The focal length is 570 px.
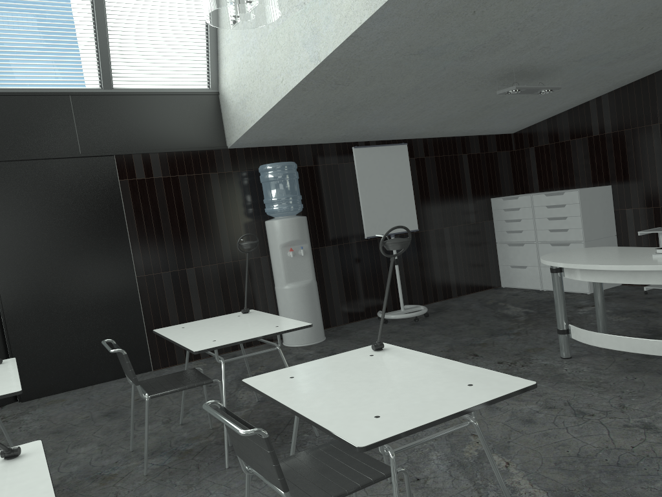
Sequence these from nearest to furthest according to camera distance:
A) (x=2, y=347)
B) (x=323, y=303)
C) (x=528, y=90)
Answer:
1. (x=2, y=347)
2. (x=528, y=90)
3. (x=323, y=303)

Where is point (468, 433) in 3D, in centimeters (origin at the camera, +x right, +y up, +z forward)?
(75, -101, 313)

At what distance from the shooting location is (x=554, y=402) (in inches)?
134

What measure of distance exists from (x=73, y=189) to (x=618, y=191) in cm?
571

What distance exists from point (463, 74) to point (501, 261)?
128 inches

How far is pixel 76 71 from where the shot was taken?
4956mm

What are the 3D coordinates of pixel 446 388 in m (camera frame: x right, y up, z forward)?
(0.39, -0.47, 1.93)

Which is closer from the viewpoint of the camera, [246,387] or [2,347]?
[246,387]

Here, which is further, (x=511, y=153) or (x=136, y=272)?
(x=511, y=153)

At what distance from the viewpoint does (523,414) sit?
3283mm

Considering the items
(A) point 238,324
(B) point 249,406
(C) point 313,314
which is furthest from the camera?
(C) point 313,314

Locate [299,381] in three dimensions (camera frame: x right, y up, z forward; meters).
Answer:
(-0.12, -0.51, 2.20)

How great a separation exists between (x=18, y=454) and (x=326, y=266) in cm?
453

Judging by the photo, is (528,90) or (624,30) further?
(528,90)

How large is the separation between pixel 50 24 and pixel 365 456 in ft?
14.7

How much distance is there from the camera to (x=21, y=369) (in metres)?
4.75

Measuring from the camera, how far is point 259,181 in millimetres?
5799

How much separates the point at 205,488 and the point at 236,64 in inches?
145

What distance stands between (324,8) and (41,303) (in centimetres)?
330

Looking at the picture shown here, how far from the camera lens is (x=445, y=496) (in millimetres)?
2518

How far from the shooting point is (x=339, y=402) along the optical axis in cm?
191

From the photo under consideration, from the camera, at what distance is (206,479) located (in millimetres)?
2963

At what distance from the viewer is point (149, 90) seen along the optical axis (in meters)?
5.27
